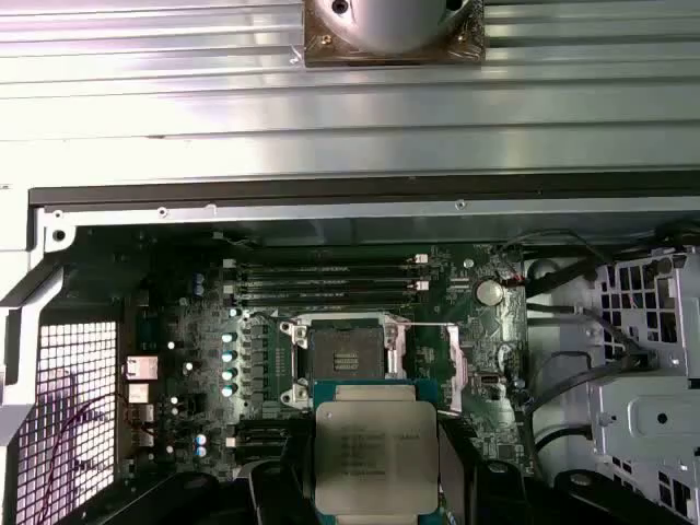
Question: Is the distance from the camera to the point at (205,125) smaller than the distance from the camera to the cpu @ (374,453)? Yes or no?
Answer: No.

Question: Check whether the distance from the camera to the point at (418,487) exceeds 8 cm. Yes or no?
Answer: Yes.

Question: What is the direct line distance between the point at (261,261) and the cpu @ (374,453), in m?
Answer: The distance is about 0.222 m.

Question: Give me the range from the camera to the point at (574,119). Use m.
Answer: 0.374 m from the camera.

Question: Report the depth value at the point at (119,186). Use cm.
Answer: Looks like 20.1 cm.

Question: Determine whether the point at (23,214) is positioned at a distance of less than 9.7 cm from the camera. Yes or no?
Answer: No.

